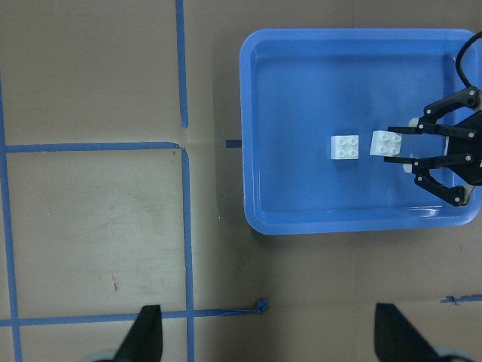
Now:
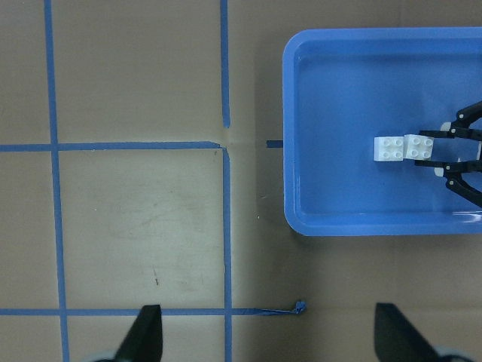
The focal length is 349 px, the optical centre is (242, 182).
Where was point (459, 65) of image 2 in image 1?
[410, 65]
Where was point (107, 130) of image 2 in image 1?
[59, 130]
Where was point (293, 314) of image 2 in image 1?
[255, 313]
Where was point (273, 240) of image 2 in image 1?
[234, 240]
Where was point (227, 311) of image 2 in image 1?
[188, 313]
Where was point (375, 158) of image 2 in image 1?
[332, 157]
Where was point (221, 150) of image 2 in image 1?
[179, 150]
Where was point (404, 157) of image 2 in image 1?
[360, 155]
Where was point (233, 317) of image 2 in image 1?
[195, 318]
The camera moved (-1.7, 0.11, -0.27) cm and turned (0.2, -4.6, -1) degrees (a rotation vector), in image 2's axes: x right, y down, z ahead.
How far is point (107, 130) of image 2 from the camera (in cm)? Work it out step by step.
Same point in image 1: (59, 130)
Lens distortion: small
Without the rotation = (59, 130) rotated by (-0.2, 4.6, 1) degrees = (94, 130)
Shift in x = 94 - 107 = -13 px
Pixels from centre = 94 - 242 = -148 px
Depth = (focal length · move right - pixels from centre · move ahead) / shift = (349 · (-1.7) - (-148) · (-0.27)) / (-13) = (-593.3 - 39.96) / (-13) = -633.26 / (-13) = 48.7 cm
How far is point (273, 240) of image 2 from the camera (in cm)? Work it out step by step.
Same point in image 1: (234, 240)
Lens distortion: small
Without the rotation = (234, 240) rotated by (-0.2, 4.6, 1) degrees = (261, 241)
Shift in x = 261 - 273 = -12 px
Pixels from centre = 261 - 242 = 19 px
Depth = (focal length · move right - pixels from centre · move ahead) / shift = (349 · (-1.7) - 19 · (-0.27)) / (-12) = (-593.3 - (-5.13)) / (-12) = -588.17 / (-12) = 49.0 cm
